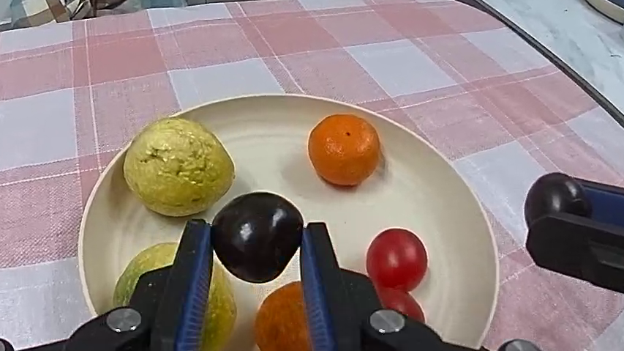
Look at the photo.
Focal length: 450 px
- object width the dark plum (millimeters): 23
- nearer item, the low white side table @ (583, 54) vs the cream plate: cream plate
- the dark plum camera depth (millimeters): 115
